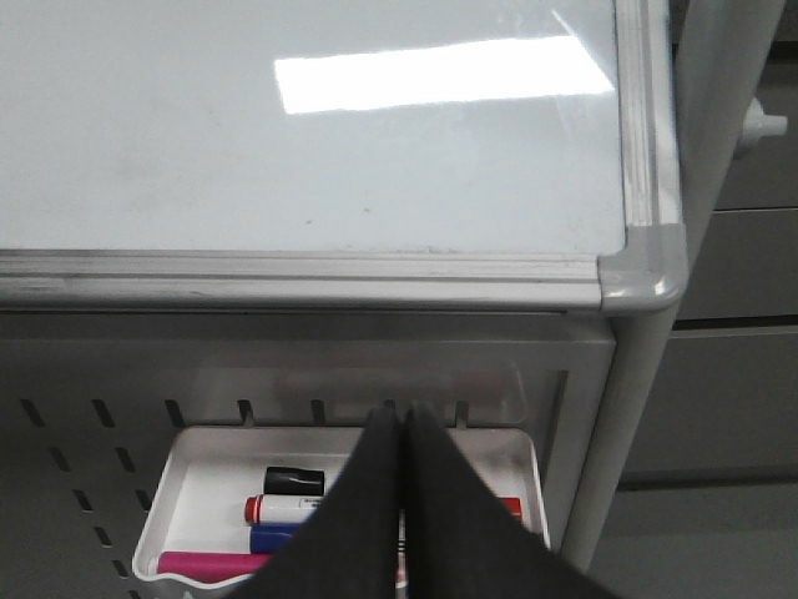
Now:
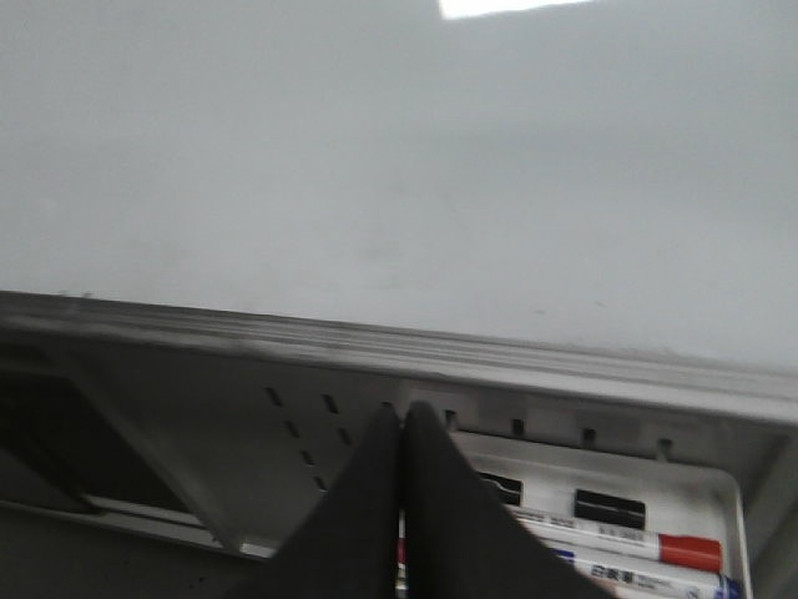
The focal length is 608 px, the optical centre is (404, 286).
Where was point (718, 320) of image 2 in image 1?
[471, 216]
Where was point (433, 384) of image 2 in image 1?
[194, 314]
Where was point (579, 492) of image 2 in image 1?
hidden
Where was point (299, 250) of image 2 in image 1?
[34, 174]
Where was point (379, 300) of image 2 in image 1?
[129, 223]
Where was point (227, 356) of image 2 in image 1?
out of view
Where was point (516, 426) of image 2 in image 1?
[316, 409]
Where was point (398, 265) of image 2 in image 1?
[151, 185]
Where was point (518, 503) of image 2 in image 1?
[321, 496]
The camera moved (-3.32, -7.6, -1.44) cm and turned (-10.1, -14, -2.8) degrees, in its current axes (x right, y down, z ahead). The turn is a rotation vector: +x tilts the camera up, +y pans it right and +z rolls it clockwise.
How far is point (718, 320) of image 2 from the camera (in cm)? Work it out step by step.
Same point in image 1: (471, 216)
Lens distortion: small
Without the rotation = (471, 216) rotated by (10.1, 14, 2.8) degrees = (641, 103)
Shift in y = 103 - 320 = -217 px
Pixels from centre = 103 - 286 = -183 px
Depth = (focal length × move down - pixels from centre × move ahead) / shift = (608 × (-7.6) - (-183) × (-1.44)) / (-217) = (-4620.8 - 263.52) / (-217) = -4884.32 / (-217) = 22.5 cm
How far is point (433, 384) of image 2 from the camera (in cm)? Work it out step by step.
Same point in image 1: (194, 314)
Lens distortion: small
Without the rotation = (194, 314) rotated by (10.1, 14, 2.8) degrees = (351, 201)
Shift in y = 201 - 384 = -183 px
Pixels from centre = 201 - 286 = -85 px
Depth = (focal length × move down - pixels from centre × move ahead) / shift = (608 × (-7.6) - (-85) × (-1.44)) / (-183) = (-4620.8 - 122.4) / (-183) = -4743.2 / (-183) = 25.9 cm
